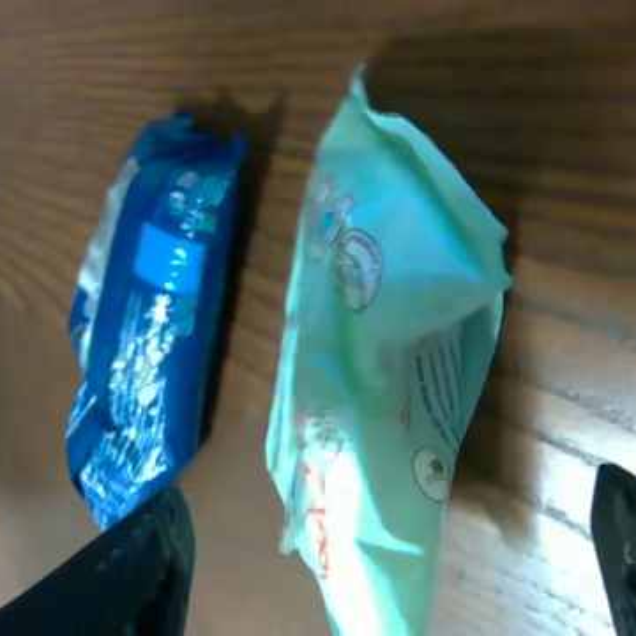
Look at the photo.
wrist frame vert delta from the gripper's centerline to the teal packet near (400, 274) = 3.6 cm up
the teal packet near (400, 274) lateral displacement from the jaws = 0.4 cm right
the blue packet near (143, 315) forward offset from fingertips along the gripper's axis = 9.2 cm
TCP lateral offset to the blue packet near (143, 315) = 7.4 cm left
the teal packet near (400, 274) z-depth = 9.9 cm
